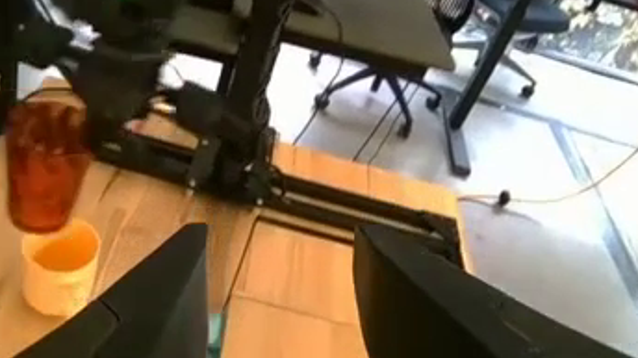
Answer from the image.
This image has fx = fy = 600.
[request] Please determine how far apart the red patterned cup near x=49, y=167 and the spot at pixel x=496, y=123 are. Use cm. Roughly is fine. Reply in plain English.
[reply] Looks like 313 centimeters.
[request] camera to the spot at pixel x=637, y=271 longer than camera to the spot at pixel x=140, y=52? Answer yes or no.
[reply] Yes.
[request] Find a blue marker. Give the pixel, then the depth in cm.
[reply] I can't answer that: there isn't a blue marker in the photo.
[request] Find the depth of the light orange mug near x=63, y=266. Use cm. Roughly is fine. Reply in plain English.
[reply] 67 centimeters, roughly.
